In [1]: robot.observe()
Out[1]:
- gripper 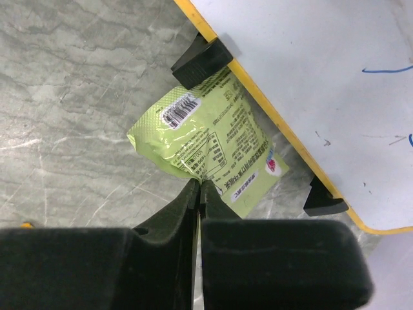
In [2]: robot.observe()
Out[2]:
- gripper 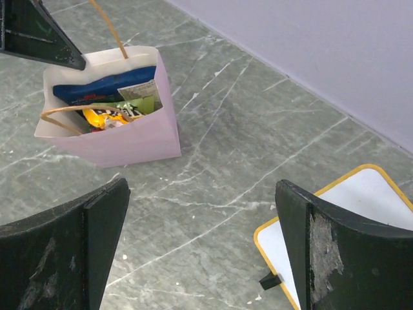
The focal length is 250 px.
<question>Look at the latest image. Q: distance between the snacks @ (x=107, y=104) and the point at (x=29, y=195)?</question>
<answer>About 26.2 cm</answer>
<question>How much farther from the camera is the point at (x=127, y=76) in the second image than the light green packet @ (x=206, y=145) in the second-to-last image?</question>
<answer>19.6 cm</answer>
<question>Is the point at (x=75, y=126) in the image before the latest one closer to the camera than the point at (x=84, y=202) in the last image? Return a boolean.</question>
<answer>False</answer>
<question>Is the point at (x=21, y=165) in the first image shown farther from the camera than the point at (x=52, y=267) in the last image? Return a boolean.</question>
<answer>True</answer>
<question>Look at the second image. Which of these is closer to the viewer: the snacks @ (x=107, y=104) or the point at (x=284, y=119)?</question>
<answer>The snacks @ (x=107, y=104)</answer>
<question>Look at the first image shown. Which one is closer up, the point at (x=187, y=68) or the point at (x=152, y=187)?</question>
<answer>The point at (x=187, y=68)</answer>
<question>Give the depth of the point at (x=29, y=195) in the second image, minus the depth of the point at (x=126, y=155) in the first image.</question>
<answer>28.9 cm</answer>
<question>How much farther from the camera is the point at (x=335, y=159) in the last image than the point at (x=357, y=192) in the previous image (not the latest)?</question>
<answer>29.4 cm</answer>
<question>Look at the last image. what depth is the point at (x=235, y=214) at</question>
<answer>About 44.7 cm</answer>
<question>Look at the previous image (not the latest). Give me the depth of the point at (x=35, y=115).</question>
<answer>About 14.6 cm</answer>
